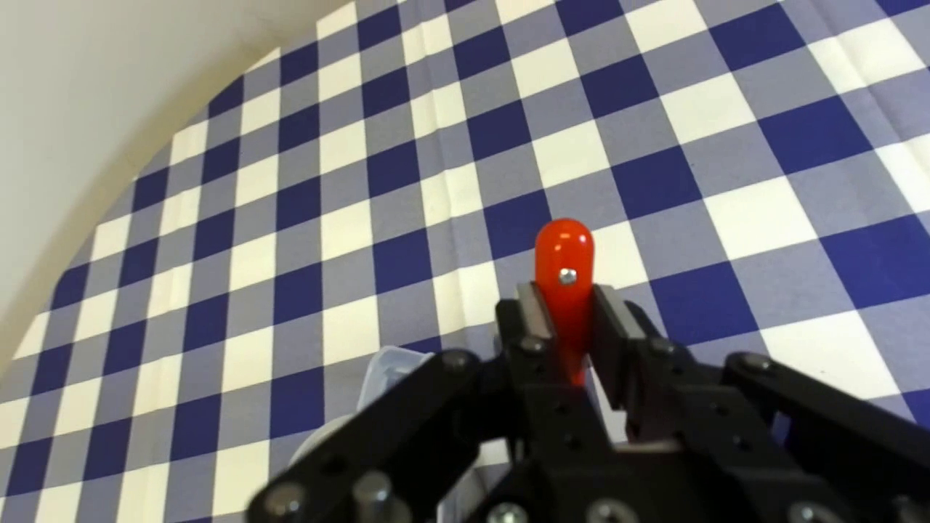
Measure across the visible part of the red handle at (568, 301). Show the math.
Real size ≈ 1.4 cm
Endpoints: (544, 301), (590, 302)
Size in the image = √((590 − 544)² + (302 − 301)²) = 46 px
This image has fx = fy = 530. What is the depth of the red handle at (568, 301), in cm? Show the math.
Distance from the camera = focal length × real size ÷ size in the image = 530 × 1.4 ÷ 46 = 16.1 cm
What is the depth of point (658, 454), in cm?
9.4
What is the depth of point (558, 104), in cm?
38.4
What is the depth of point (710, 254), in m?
0.30
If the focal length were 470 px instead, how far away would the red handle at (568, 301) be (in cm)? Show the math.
Distance from the camera = focal length × real size ÷ size in the image = 470 × 1.4 ÷ 46 = 14.3 cm
